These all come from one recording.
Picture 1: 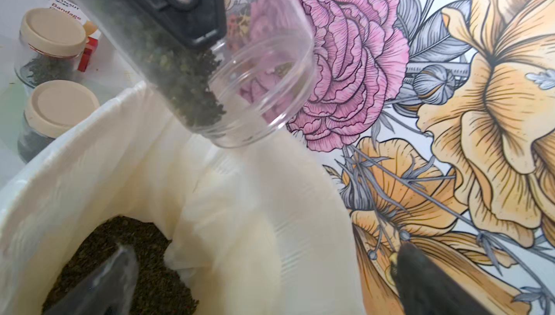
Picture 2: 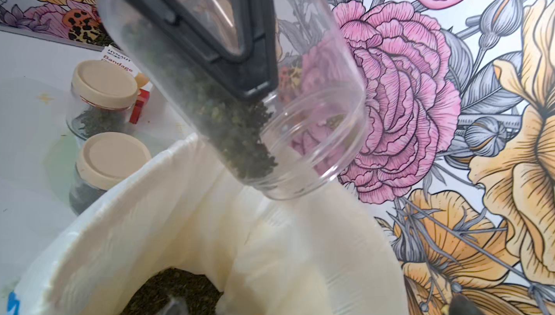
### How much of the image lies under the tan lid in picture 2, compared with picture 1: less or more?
less

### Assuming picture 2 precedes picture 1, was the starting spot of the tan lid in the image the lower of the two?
yes

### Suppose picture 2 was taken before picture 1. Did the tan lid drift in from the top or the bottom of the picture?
the bottom

